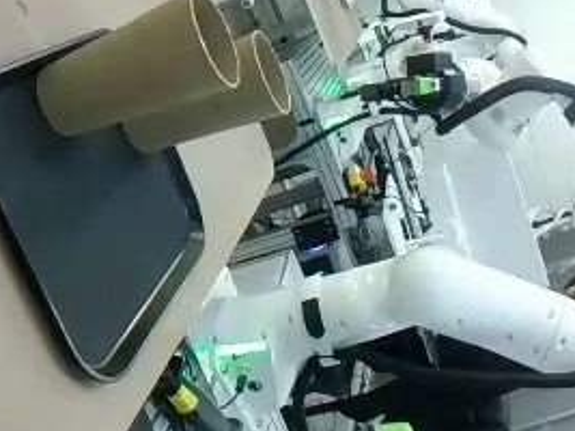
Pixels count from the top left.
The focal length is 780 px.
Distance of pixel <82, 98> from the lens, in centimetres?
About 61.3 cm
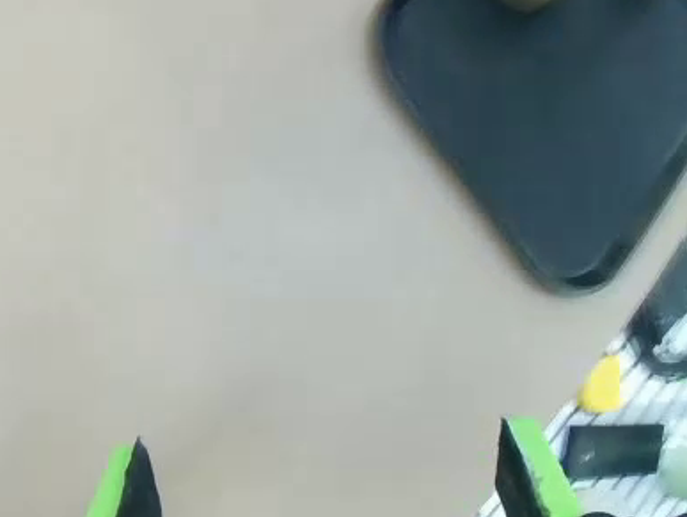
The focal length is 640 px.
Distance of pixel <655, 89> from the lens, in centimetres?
About 50.1 cm
